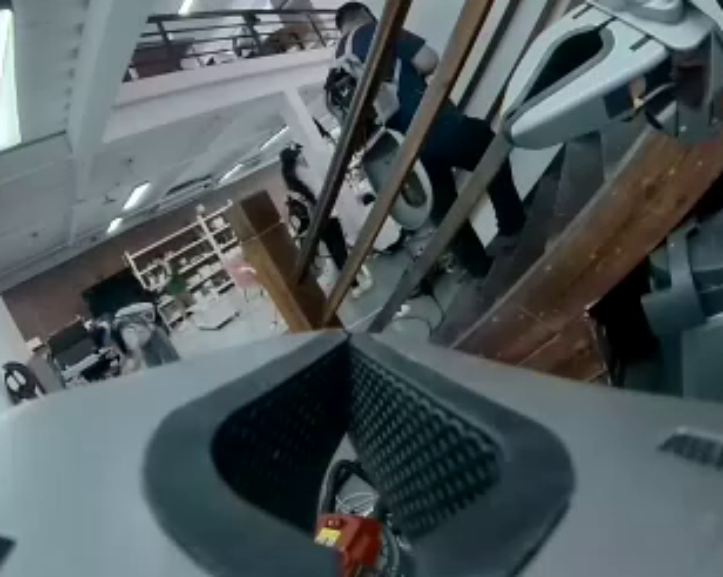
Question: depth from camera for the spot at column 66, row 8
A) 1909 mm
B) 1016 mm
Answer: B

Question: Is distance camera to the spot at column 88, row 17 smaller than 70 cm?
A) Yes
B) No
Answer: B

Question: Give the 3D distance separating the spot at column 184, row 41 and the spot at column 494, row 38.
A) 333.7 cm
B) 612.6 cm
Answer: A

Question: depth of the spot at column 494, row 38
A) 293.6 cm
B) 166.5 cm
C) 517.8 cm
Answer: B

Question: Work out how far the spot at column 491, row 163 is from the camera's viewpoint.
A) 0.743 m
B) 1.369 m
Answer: A

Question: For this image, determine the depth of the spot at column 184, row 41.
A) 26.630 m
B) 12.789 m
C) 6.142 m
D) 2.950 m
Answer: D

